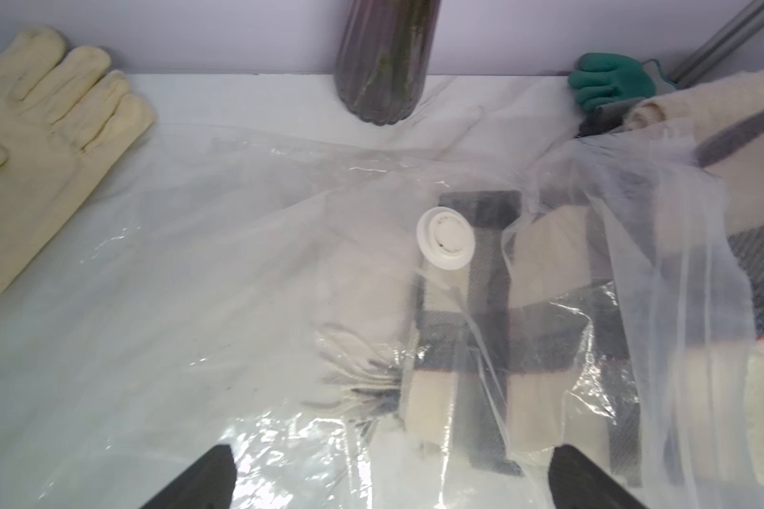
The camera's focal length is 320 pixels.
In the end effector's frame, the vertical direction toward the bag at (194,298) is down.
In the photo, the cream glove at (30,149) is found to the left of the gripper.
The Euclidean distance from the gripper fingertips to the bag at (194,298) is 25.3 cm.
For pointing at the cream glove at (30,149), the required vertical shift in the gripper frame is up.
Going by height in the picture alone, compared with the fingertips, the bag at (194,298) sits higher.
